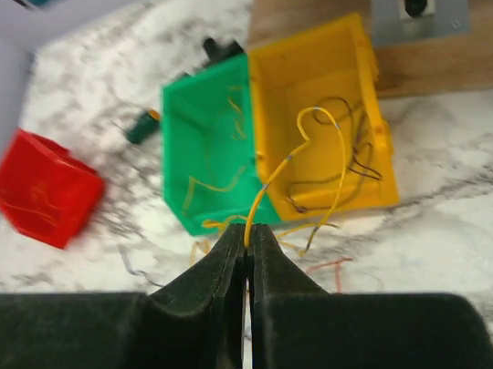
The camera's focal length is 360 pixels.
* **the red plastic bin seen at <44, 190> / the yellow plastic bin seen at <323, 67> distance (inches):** 19.6
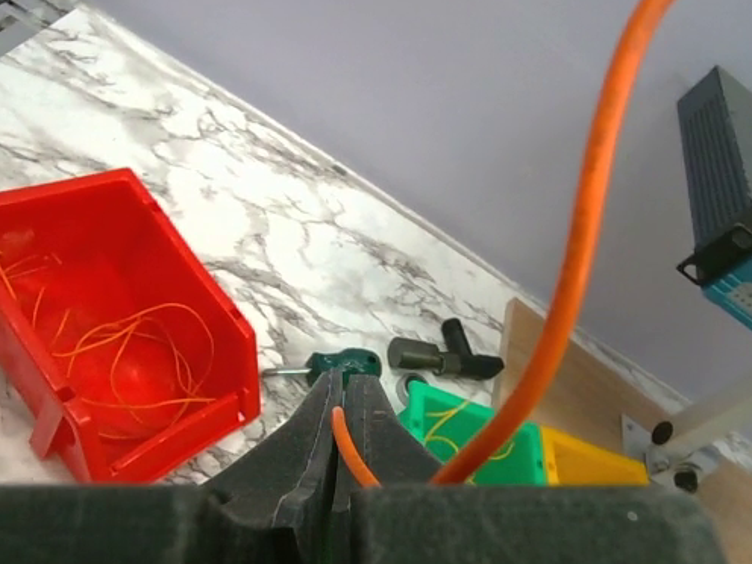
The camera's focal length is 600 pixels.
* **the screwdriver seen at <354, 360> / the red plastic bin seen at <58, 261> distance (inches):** 8.7
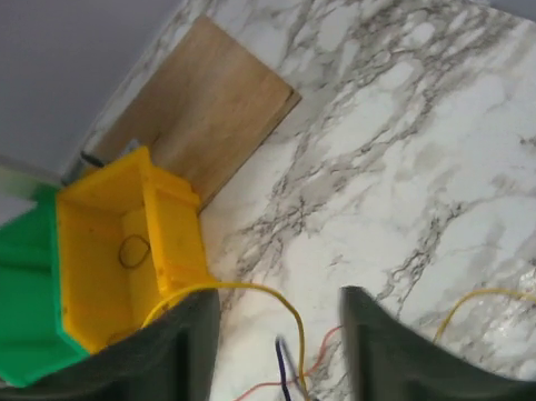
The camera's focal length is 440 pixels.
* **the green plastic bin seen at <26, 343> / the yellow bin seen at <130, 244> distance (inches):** 6.1
